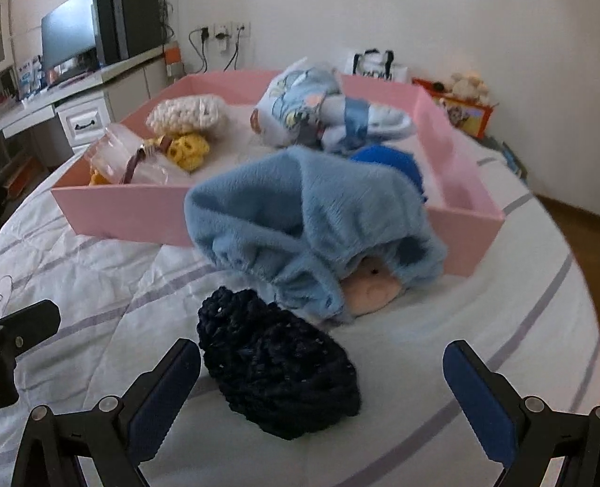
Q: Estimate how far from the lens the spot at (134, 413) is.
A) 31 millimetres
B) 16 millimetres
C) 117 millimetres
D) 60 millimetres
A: D)
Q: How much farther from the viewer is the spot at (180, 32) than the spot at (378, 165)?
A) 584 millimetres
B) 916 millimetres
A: B)
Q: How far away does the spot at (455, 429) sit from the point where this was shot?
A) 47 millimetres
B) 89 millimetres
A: B)
